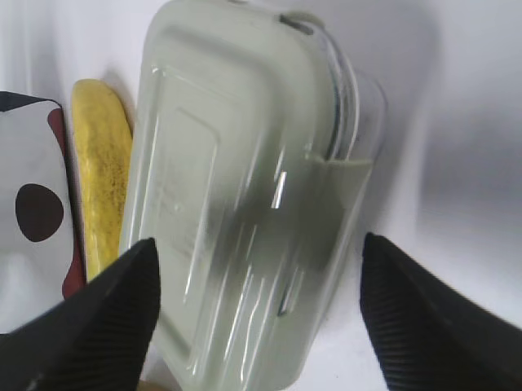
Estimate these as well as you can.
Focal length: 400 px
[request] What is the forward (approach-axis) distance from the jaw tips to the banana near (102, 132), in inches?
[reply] 6.8 in
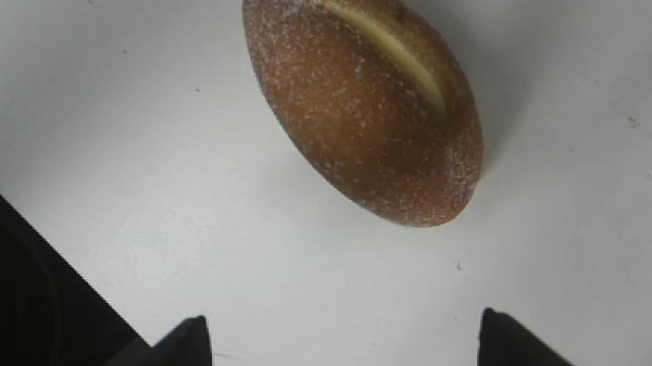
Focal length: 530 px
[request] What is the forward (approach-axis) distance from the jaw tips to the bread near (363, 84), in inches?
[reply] 3.1 in
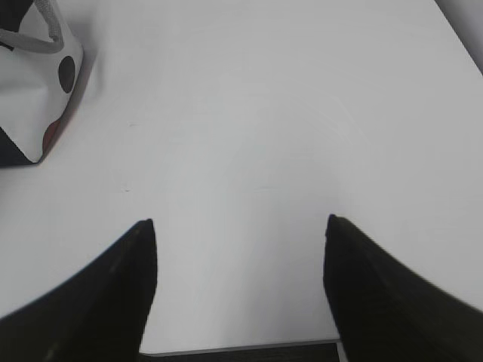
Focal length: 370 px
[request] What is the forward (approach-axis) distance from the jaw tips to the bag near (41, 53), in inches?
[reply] 12.7 in
